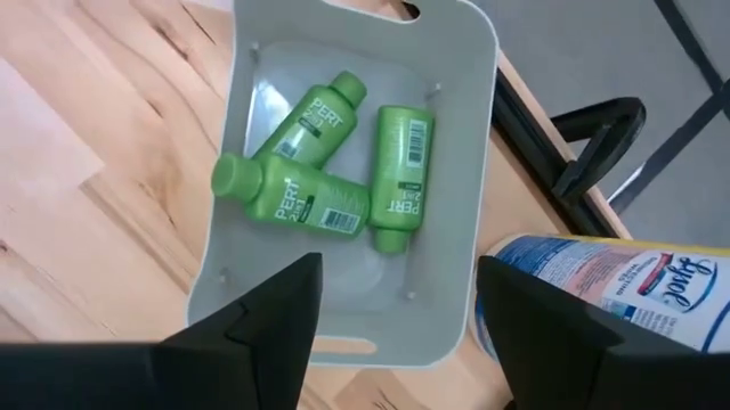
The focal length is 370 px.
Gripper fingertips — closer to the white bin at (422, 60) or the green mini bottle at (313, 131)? The green mini bottle
